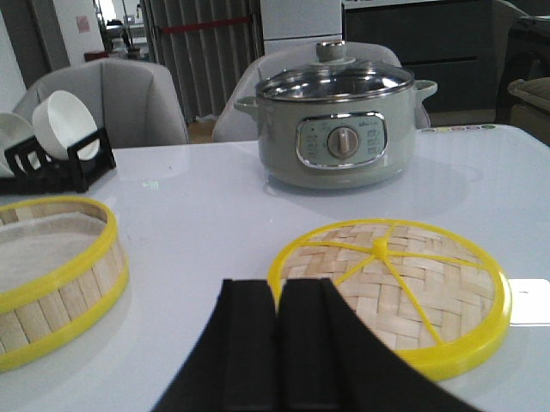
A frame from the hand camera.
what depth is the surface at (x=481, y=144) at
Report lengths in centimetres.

roughly 75.3 cm

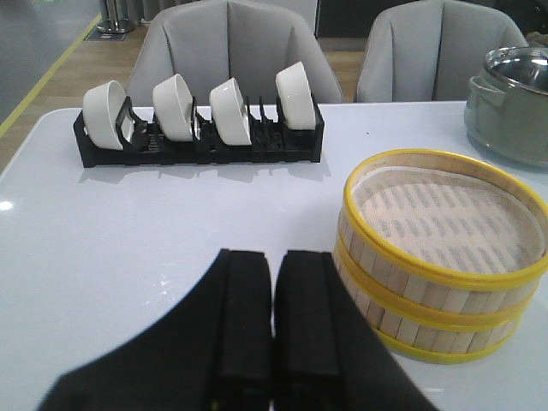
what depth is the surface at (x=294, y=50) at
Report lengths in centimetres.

roughly 97.0 cm

